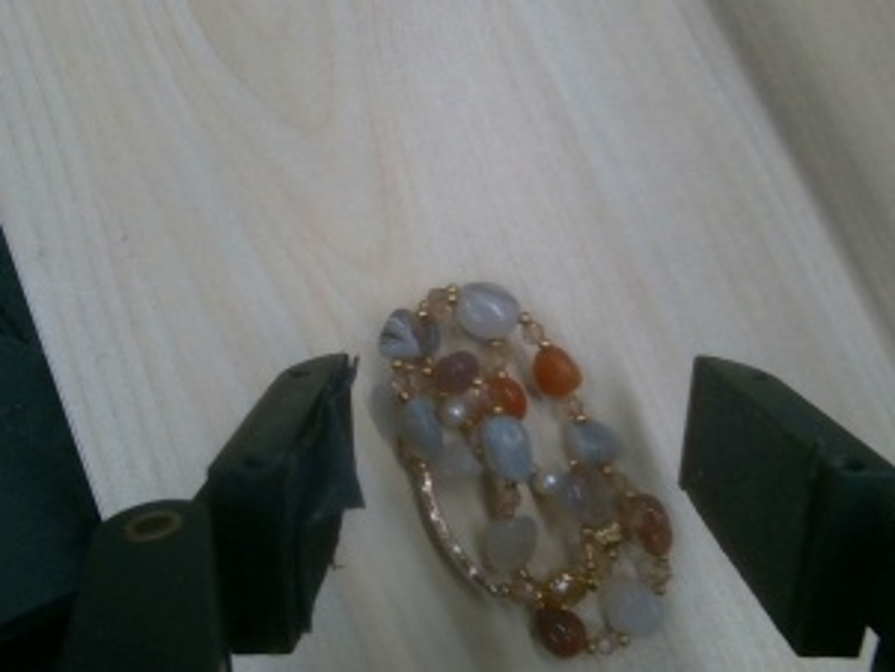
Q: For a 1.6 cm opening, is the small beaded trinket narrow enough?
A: Nope
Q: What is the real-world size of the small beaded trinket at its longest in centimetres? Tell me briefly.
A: Looks like 7.0 cm.
